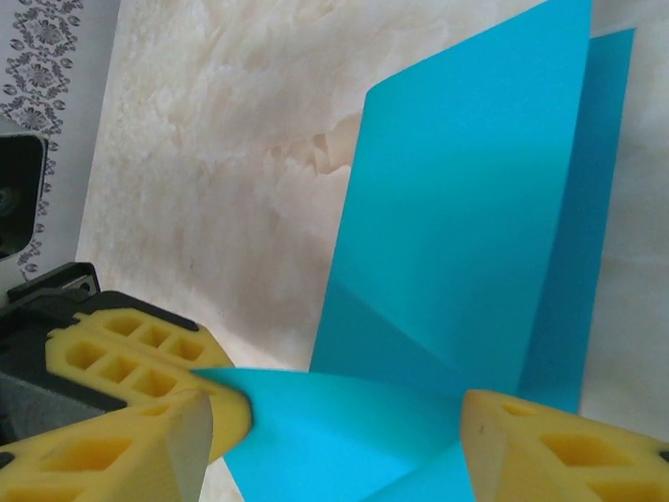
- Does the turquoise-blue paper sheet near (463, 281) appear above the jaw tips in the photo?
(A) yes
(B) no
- (A) yes
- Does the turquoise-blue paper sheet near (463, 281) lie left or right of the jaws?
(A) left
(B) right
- (B) right
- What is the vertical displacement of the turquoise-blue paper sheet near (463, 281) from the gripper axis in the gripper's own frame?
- 0.008 m up
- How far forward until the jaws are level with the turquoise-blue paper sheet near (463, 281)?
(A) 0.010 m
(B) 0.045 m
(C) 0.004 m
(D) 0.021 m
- (B) 0.045 m
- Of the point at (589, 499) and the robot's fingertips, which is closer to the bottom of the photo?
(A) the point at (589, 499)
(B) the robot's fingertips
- (A) the point at (589, 499)
